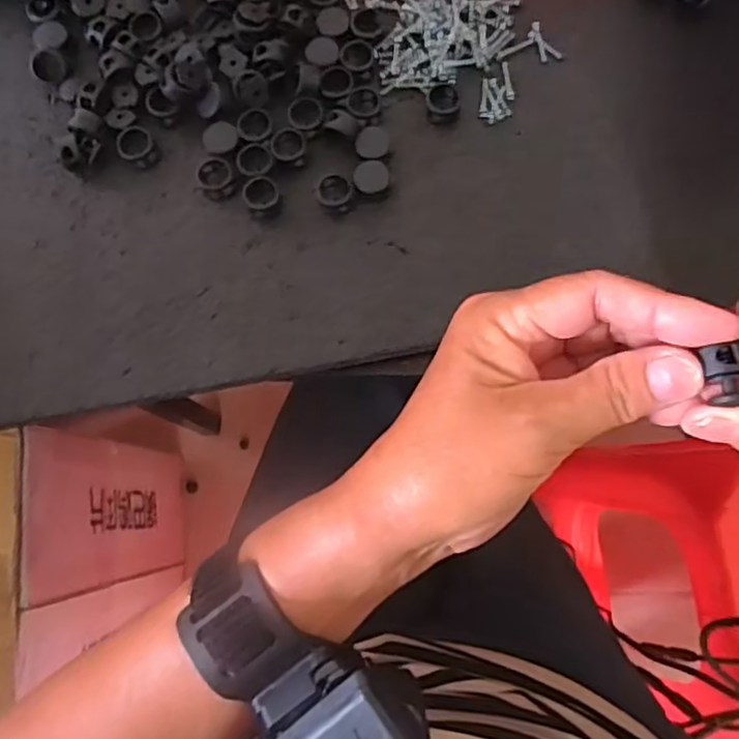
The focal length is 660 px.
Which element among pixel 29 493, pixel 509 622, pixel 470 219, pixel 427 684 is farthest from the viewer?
pixel 29 493

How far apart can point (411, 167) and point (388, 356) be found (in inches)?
3.71

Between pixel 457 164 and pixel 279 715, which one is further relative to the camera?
pixel 457 164

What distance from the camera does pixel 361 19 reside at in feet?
1.08

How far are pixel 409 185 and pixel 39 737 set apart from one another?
0.27 meters

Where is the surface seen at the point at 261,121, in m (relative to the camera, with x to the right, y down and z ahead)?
(-0.052, -0.119, 0.318)

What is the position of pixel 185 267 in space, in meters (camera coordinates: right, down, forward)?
(-0.086, -0.048, 0.309)

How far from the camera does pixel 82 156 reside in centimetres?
31.3

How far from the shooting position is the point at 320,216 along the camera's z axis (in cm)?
31.4

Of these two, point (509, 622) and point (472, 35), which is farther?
point (509, 622)

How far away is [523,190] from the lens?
12.38 inches

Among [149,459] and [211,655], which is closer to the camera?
[211,655]

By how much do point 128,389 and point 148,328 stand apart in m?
0.03

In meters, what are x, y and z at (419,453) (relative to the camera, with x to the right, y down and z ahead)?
(0.017, 0.028, 0.218)

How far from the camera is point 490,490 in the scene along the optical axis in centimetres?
21.0

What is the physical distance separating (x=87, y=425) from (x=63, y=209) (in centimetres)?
67.2

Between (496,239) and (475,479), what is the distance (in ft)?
0.46

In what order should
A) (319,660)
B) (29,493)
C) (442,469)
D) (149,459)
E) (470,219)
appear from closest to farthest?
1. (442,469)
2. (319,660)
3. (470,219)
4. (29,493)
5. (149,459)

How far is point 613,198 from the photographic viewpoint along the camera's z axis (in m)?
0.31

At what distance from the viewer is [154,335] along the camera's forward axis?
297 mm

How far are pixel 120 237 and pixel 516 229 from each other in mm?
187

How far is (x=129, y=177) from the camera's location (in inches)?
12.52

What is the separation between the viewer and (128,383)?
29.1 centimetres
